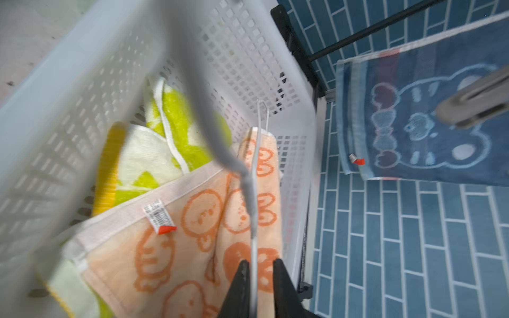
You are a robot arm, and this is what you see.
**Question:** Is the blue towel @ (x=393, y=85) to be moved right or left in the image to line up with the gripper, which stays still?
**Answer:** left

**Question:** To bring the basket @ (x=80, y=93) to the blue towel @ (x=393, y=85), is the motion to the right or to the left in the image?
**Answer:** right

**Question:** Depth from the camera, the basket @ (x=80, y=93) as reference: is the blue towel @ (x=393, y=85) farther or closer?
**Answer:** farther

